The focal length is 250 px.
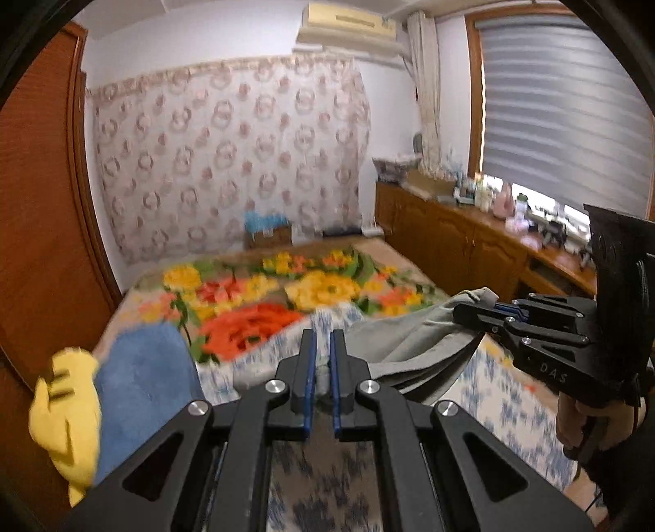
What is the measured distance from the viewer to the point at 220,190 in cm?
176.1

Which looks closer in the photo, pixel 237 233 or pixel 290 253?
pixel 290 253

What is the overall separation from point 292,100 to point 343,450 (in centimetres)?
208.9

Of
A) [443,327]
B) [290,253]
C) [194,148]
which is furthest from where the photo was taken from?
[194,148]

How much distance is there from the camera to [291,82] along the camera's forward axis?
153.2cm

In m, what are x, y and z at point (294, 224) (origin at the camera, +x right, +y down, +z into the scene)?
(-0.271, -0.404, 2.107)

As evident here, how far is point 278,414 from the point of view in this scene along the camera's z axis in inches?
2.78

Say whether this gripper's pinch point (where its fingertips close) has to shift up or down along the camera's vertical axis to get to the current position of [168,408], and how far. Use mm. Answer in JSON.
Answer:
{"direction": "down", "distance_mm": 123}

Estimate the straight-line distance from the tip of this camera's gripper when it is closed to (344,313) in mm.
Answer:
761

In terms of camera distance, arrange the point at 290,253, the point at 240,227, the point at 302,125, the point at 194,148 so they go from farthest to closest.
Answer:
1. the point at 240,227
2. the point at 302,125
3. the point at 194,148
4. the point at 290,253

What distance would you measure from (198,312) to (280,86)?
5.601 feet

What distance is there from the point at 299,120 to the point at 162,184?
1.176m

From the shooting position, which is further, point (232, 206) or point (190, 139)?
point (232, 206)

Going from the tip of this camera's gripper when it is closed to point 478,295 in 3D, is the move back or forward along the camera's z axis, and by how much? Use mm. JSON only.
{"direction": "forward", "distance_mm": 45}

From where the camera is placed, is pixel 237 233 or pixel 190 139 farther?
pixel 237 233

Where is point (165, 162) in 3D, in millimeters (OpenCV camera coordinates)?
(-1206, -828, 1479)

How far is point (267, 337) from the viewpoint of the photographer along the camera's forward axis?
83.6 cm

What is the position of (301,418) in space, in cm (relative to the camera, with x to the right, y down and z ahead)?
(-0.8, 4.6, 7.0)

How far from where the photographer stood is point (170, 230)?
1.726 m

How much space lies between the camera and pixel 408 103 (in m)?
1.914

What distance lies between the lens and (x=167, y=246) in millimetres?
1775

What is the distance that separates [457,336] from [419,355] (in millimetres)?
33

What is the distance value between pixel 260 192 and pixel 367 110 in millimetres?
1160

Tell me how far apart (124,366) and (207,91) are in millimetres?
1925

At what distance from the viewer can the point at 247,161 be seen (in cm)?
174.2

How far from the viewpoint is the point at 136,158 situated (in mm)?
1355

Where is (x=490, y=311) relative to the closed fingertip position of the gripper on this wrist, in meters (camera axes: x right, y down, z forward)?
(0.120, -0.006, 0.023)
